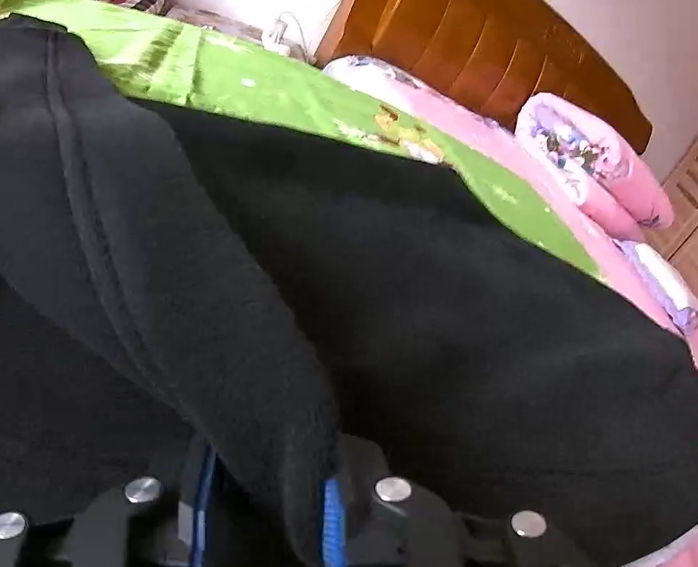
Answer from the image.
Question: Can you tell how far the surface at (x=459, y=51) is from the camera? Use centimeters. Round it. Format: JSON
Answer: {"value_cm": 149}

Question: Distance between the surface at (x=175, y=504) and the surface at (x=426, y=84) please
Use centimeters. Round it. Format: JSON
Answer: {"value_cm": 169}

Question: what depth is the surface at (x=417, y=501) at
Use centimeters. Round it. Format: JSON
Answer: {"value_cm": 7}

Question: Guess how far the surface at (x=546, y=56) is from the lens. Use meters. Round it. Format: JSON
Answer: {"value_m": 1.60}

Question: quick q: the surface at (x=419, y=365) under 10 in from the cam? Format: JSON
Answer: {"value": true}

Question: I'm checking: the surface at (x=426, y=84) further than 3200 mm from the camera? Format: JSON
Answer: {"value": false}

